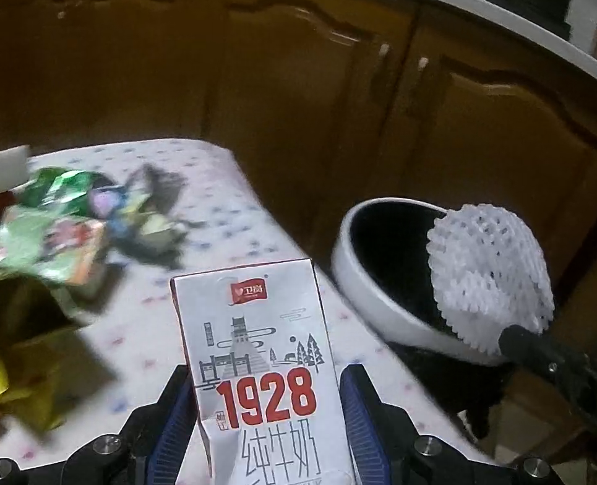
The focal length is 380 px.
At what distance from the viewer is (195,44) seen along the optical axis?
0.75 m

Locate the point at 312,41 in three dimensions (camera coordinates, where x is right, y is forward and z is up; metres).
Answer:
(0.032, 0.657, 0.382)

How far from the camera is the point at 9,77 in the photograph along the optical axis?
105.5 centimetres

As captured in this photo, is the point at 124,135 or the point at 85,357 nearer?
the point at 85,357

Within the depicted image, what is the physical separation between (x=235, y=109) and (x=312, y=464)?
794 millimetres

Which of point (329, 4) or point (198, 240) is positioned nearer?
point (198, 240)

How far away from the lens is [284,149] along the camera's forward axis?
794mm

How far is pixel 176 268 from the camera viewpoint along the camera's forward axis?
0.28 metres

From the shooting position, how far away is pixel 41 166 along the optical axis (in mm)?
347

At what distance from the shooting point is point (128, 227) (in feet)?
0.84

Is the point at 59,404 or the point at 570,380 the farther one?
the point at 59,404

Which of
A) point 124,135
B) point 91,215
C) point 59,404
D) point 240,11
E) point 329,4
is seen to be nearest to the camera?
point 59,404

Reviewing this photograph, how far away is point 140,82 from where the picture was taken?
85.8 cm

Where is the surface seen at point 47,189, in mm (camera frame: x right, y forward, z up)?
(-206, 267, 49)

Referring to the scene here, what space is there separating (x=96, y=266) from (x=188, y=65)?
27.93 inches

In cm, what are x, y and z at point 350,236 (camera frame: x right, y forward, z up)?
(4.4, 32.2, 0.5)

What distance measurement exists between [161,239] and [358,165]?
54.8 cm

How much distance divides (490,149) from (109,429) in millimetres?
689

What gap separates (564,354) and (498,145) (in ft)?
1.84

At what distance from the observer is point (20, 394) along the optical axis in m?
0.14

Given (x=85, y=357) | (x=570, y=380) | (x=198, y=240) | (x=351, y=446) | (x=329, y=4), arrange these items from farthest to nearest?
(x=329, y=4)
(x=198, y=240)
(x=85, y=357)
(x=570, y=380)
(x=351, y=446)

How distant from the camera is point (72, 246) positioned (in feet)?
0.73

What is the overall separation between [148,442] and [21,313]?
0.12 meters
